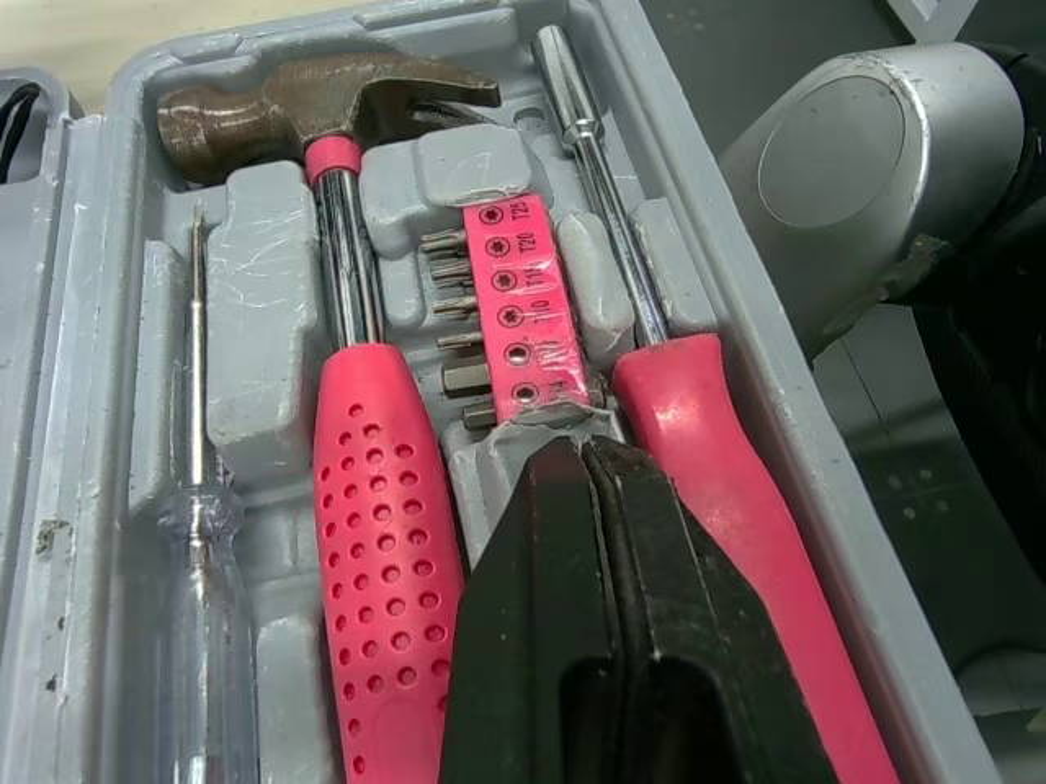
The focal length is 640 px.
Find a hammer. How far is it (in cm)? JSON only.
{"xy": [389, 562], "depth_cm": 9.1}
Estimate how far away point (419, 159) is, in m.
0.120
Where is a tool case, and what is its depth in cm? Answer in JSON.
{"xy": [95, 204], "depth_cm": 11.5}
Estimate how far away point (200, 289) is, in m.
0.115
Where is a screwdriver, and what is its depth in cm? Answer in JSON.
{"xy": [670, 384], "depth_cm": 10.2}
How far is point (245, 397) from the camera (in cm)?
10.2
